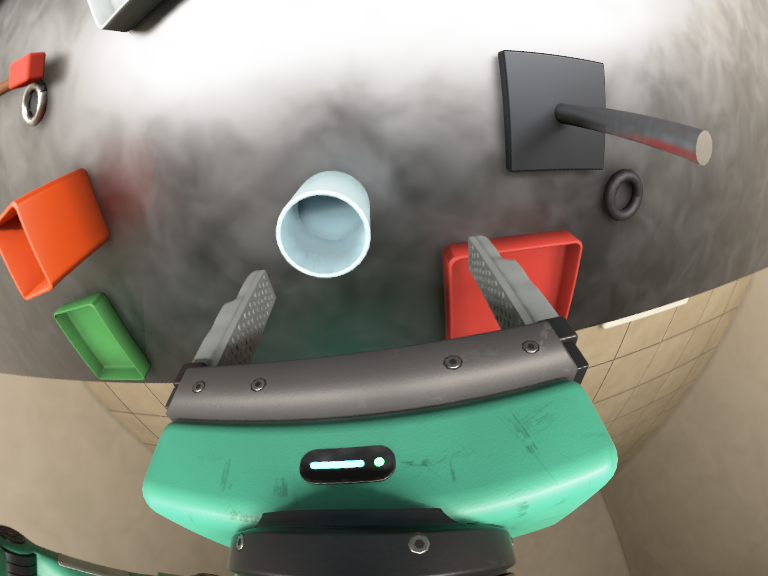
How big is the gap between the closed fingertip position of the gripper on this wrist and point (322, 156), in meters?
0.094

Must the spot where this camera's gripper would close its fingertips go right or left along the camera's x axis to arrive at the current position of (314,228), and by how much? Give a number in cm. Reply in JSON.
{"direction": "left", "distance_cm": 4.3}

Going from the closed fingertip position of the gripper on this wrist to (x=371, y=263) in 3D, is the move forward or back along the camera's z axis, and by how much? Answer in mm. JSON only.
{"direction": "forward", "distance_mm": 83}

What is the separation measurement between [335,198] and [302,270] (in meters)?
0.063

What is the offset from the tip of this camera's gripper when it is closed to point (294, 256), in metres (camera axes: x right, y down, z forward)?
(-0.047, -0.009, 0.023)

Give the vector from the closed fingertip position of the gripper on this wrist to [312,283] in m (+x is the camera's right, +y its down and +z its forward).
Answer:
(-0.051, 0.007, 0.090)

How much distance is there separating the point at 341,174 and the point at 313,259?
0.202 feet

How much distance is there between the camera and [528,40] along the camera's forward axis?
0.151 metres

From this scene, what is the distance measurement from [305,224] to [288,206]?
0.061 m

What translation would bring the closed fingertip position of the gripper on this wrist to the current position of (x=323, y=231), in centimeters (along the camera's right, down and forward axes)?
(-3.7, -3.2, 6.3)

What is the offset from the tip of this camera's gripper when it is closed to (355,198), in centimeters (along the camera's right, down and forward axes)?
(-0.7, -4.1, 0.7)

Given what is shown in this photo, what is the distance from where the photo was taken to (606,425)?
2332mm

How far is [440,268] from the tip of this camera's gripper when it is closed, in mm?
105

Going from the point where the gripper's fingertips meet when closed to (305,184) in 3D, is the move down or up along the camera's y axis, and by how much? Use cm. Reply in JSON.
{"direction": "up", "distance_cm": 5.6}

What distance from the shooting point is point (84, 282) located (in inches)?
9.30

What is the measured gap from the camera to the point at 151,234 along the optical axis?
0.217 metres

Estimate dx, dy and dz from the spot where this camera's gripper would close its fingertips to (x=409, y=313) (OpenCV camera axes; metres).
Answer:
(0.032, 0.034, 0.113)

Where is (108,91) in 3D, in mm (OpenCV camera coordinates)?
(-227, -162, 141)

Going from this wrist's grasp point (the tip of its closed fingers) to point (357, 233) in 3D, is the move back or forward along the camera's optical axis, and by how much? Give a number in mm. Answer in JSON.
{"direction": "forward", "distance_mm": 57}

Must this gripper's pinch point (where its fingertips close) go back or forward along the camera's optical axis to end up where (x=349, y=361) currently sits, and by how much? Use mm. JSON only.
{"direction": "back", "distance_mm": 87}
